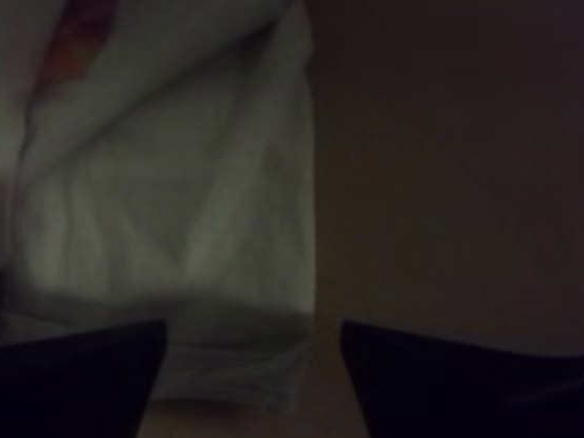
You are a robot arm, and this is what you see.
Depth estimate for point (533, 73), please. Give it in centimeters. Answer in a sentence. The depth is 14.5 cm.
Report the depth value at point (434, 204). Give it in centimeters. Tell me briefly. Somewhere near 13.5 cm.
How far would I have to move to get from point (471, 229) to point (434, 204) in a straight line (centimeters)? Tell me briefly. Looks like 1.9 cm.
Do you think point (26, 200) or point (170, 419) is closer to the camera? Tell me briefly. Should be point (170, 419).
Find the distance between point (471, 229) and the camera. Give it in centimeters. Tell me briefly. Roughly 13.3 cm.
